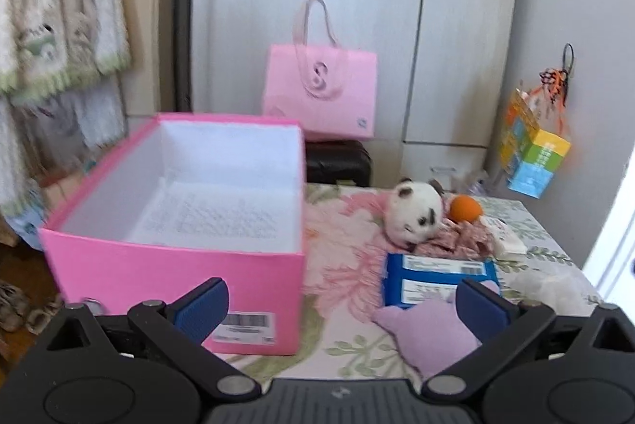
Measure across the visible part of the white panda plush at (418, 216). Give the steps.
Actual size ≈ 7.0 cm
Edge pixels: (384, 210), (442, 221)
Apparent size = √((442 - 384)² + (221 - 210)²) = 59 px
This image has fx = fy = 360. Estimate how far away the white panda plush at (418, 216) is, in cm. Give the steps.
Depth = focal length × actual size / apparent size = 360 × 7.0 / 59 = 42.7 cm
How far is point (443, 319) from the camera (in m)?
0.276
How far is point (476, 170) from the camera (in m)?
1.312
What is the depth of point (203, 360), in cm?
6.8
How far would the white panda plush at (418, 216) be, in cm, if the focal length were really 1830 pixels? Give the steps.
Depth = focal length × actual size / apparent size = 1830 × 7.0 / 59 = 217.1 cm
